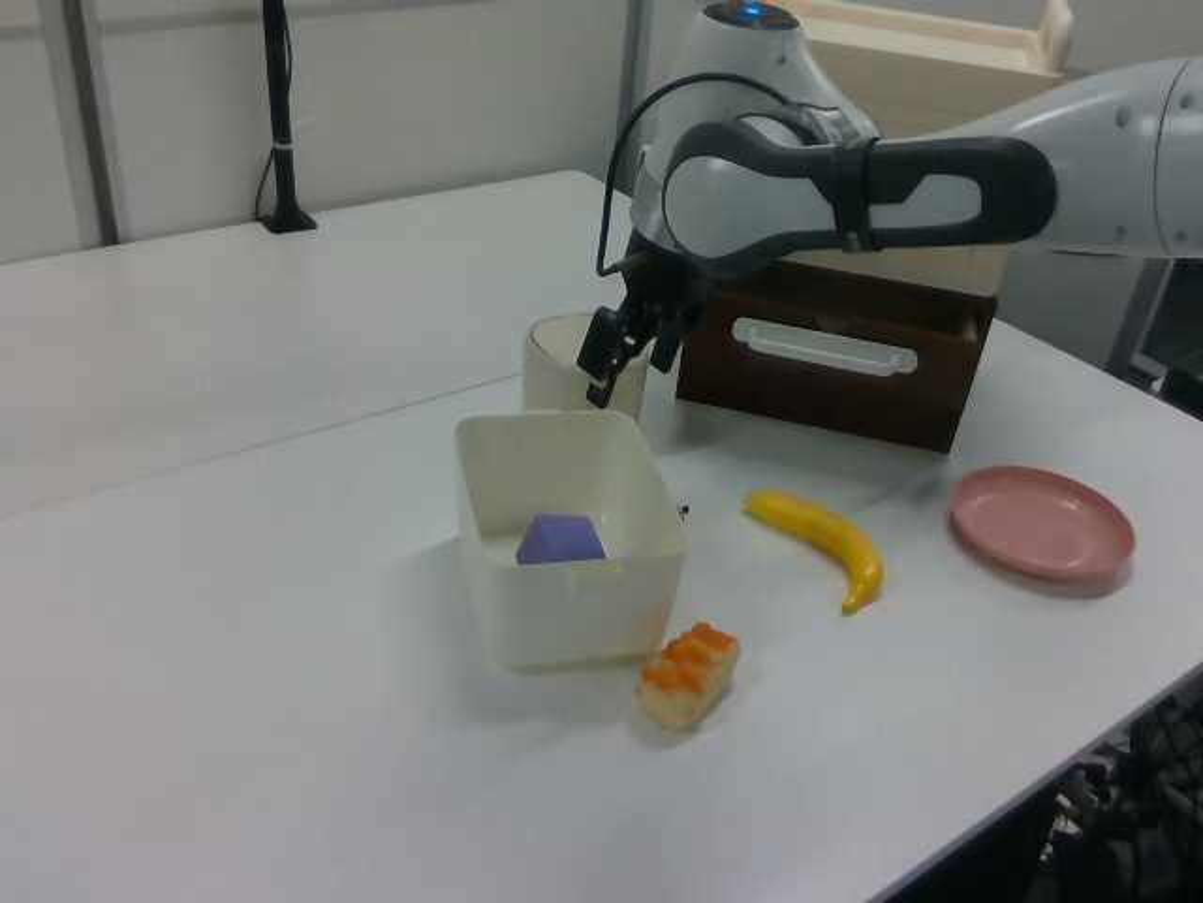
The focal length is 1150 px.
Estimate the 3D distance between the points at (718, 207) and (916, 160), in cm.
12.9
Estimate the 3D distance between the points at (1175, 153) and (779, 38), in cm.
28.7
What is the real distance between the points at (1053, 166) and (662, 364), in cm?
47.8
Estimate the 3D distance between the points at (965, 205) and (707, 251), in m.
0.170
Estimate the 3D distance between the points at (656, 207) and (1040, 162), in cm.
31.9
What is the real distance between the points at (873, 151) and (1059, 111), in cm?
10.2
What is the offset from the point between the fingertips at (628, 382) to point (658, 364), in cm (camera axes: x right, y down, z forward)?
2.9, -1.9, 2.6
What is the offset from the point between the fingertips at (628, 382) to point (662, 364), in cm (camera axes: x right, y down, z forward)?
3.2, -1.9, 2.3
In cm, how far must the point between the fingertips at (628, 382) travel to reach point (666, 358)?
4.6
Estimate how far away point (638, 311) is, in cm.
94.3
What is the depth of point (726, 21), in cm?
78.8
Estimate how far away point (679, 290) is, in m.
0.925
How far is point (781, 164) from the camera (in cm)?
70.6
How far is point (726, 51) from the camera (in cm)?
79.0
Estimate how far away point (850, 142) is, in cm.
78.1
